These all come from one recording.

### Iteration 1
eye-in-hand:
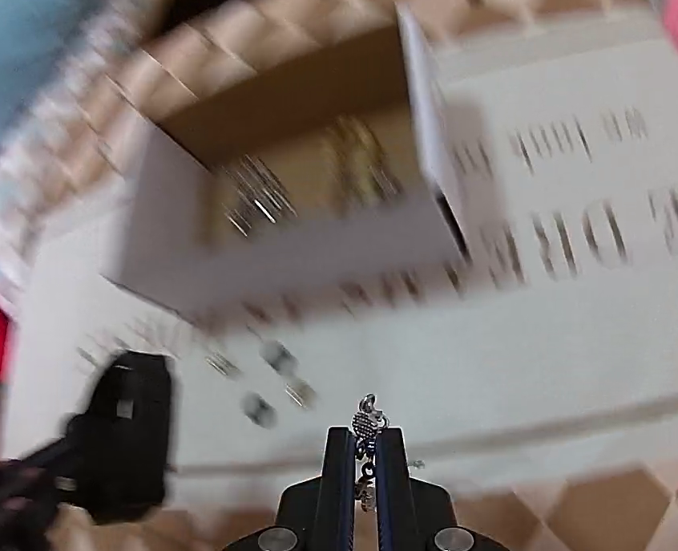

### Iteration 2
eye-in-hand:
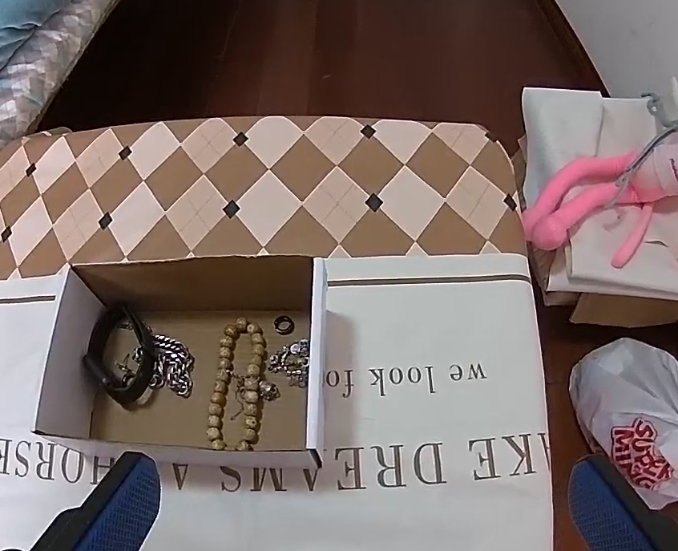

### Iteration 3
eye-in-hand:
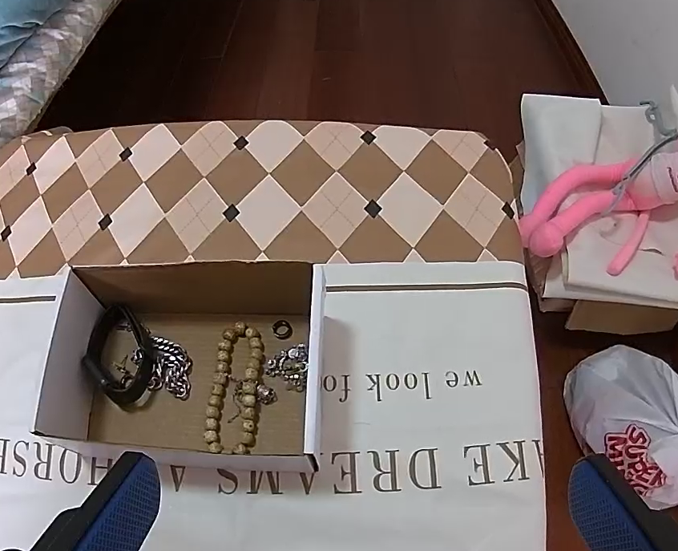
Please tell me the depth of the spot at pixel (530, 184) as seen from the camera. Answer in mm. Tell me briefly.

Roughly 830 millimeters.

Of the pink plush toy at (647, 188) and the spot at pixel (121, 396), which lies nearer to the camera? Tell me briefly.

Closer: the spot at pixel (121, 396)

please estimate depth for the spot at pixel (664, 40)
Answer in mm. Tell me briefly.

Close to 777 millimeters.

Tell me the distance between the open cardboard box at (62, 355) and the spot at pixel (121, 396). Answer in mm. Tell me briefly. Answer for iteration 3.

Best guess: 52 millimeters.

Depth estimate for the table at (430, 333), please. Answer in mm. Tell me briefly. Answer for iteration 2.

Approximately 360 millimeters.

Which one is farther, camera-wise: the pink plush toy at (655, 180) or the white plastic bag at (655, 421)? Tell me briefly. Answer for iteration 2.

Looks like the pink plush toy.

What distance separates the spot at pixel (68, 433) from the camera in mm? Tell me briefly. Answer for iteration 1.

It's roughly 173 millimeters from the lens.

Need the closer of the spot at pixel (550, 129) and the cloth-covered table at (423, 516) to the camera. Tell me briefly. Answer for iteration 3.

The cloth-covered table at (423, 516) is nearer the lens.

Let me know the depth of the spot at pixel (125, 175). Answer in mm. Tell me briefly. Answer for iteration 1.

The depth is 415 millimeters.

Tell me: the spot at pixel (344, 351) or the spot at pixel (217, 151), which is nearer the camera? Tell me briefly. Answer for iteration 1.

The spot at pixel (344, 351), I think.

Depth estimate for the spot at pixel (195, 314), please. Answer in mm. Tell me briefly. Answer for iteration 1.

309 millimeters from the camera.

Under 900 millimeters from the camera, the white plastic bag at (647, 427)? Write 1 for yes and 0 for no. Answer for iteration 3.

1

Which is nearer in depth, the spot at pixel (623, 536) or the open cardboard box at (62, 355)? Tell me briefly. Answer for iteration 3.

Pretty sure it's the spot at pixel (623, 536).

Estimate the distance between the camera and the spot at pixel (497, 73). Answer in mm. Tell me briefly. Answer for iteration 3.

The spot at pixel (497, 73) sits about 1256 millimeters away.

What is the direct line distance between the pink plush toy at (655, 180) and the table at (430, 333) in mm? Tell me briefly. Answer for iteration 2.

Roughly 603 millimeters.

